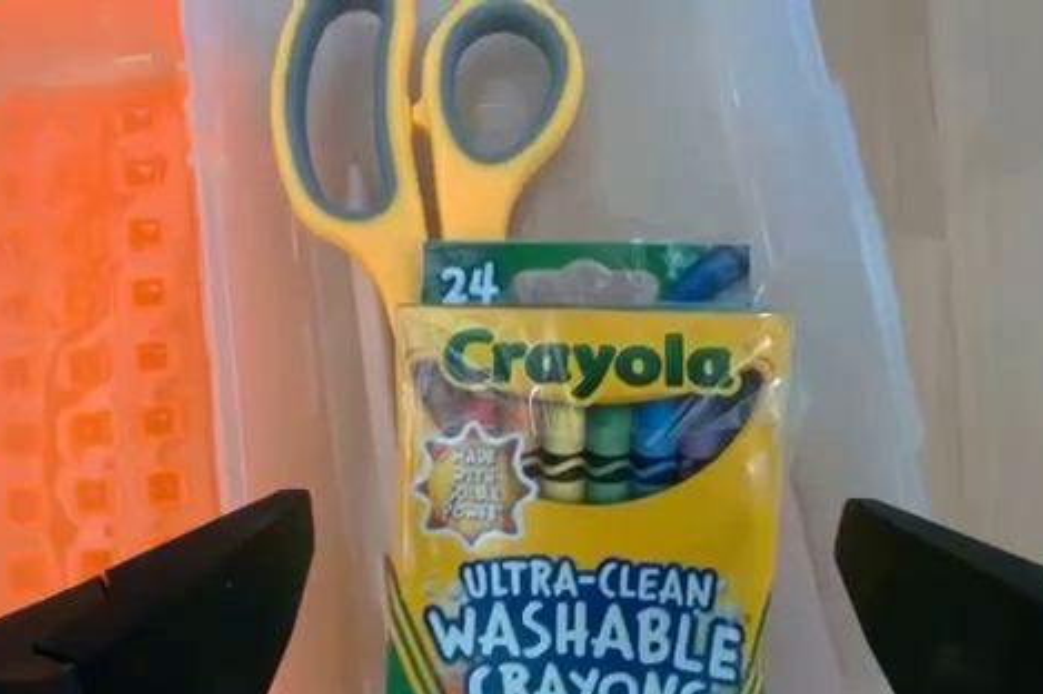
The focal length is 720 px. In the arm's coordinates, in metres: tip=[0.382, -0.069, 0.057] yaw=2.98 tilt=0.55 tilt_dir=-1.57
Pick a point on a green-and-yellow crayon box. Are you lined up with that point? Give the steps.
Green-and-yellow crayon box: at (585, 546)
Where the gripper would land: (579, 535)
Gap right in the picture ≈ 0.001 m
Gap up in the picture ≈ -0.002 m
Picture right, in the arm's axes = (cos(yaw), sin(yaw)) = (cos(2.98), sin(2.98)) = (-0.987, 0.161)
Picture up, in the arm's axes = (-sin(yaw), cos(yaw)) = (-0.161, -0.987)
Move = gap right × picture right + gap up × picture up = 0.001 × (-0.987, 0.161) + (-0.002) × (-0.161, -0.987) = (-0.001, 0.002) m
Goal = tip + move = (0.382, -0.069) + (-0.001, 0.002) = (0.381, -0.067) m
Length of the move = √((-0.001)² + 0.002²) = 0.002 m
Lined up (within 0.02 m)? 0.002 < 0.02, so yes
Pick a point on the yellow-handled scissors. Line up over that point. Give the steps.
Yellow-handled scissors: at (428, 123)
Where the gripper would land: (579, 535)
Gap right in the picture ≈ -0.033 m
Gap up in the picture ≈ 0.097 m
Picture right, in the arm's axes = (cos(yaw), sin(yaw)) = (cos(2.98), sin(2.98)) = (-0.987, 0.161)
Picture up, in the arm's axes = (-sin(yaw), cos(yaw)) = (-0.161, -0.987)
Move = gap right × picture right + gap up × picture up = -0.033 × (-0.987, 0.161) + 0.097 × (-0.161, -0.987) = (0.017, -0.101) m
Goal = tip + move = (0.382, -0.069) + (0.017, -0.101) = (0.399, -0.170) m
Length of the move = √(0.017² + (-0.101)²) = 0.102 m
Lined up already (within 0.02 m)? 0.102 ≥ 0.02, so no
